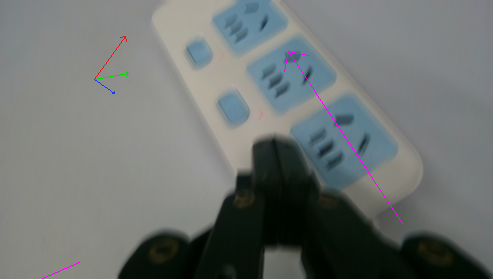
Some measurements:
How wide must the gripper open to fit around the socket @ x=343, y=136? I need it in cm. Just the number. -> 3
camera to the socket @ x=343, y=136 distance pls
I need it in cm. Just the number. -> 11
